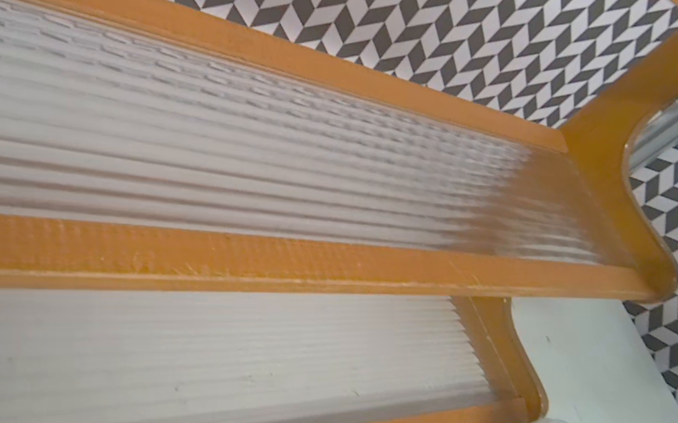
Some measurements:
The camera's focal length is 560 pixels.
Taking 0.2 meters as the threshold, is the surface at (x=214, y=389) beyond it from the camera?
Yes
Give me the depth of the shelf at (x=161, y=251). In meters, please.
0.19 meters
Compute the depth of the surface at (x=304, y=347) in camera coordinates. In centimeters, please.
42 centimeters
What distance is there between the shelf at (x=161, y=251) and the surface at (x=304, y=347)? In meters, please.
0.25 meters
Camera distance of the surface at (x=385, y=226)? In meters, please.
0.31 meters
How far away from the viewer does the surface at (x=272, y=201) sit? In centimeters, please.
27 centimeters
